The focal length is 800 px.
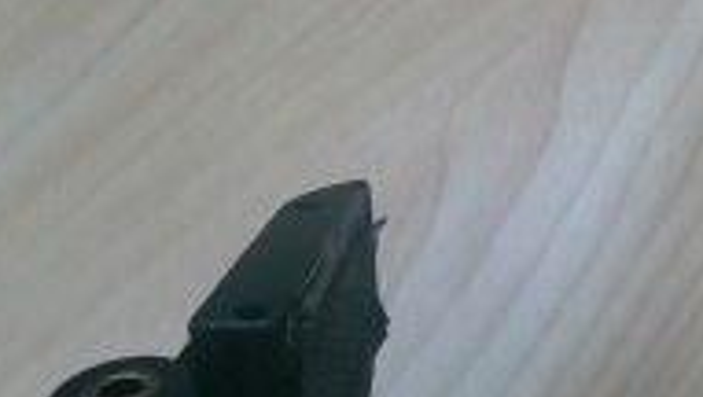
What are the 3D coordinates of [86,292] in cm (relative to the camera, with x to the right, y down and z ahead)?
(-5.4, 2.0, 18.2)

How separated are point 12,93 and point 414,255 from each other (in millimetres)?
116

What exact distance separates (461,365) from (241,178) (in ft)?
0.228

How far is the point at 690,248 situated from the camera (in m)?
0.152

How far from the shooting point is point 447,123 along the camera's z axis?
7.27 inches

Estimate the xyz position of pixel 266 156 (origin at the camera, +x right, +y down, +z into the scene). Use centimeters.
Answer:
(-1.8, -0.9, 19.2)

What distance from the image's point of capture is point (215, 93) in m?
0.206

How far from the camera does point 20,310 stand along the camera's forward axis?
0.600ft

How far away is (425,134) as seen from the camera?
0.605ft

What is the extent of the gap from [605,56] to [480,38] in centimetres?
3.1

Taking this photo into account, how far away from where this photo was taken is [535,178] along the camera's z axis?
17.1cm

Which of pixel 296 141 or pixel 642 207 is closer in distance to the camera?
pixel 642 207

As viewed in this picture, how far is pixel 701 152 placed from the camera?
16.4 centimetres

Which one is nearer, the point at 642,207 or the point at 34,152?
the point at 642,207

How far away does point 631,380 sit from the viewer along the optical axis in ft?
0.460

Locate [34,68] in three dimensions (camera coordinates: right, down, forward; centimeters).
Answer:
(-7.8, -3.2, 22.6)

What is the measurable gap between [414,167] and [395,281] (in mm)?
29

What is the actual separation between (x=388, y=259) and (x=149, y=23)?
0.100m

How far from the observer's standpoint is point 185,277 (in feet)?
0.583

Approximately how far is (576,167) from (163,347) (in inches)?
3.65
